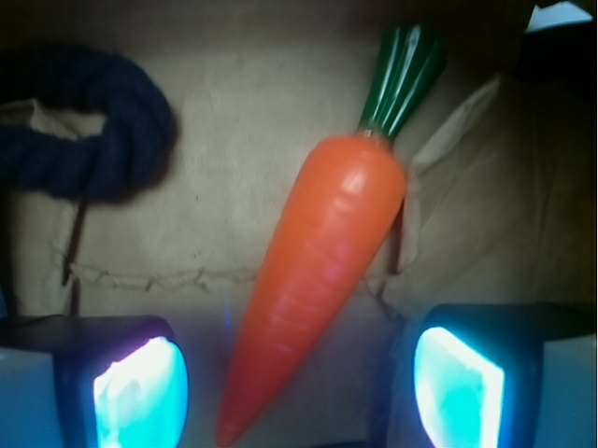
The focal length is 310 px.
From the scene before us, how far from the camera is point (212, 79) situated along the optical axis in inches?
3.68

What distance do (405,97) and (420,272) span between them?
0.170ft

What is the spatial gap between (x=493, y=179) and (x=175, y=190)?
9.9 cm

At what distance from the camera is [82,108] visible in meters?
0.089

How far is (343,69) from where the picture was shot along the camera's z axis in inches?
3.67

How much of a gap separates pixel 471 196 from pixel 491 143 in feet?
0.058

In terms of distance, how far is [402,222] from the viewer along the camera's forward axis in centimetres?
9.4

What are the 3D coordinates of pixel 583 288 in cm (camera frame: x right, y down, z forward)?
(9.9, 2.0, 9.2)

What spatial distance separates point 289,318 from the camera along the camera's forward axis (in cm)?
7.9

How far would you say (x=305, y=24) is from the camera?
0.291ft

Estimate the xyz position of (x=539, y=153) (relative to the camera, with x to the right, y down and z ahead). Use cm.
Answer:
(8.1, -2.4, 9.1)

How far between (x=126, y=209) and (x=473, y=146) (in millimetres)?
109

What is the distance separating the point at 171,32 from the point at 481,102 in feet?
0.317

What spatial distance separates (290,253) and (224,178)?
0.034 m

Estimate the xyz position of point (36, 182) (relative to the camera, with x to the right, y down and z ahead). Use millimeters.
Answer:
(-72, -13, 85)

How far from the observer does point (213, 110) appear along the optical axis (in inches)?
3.70

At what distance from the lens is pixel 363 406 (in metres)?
0.096

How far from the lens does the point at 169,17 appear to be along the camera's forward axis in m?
0.087
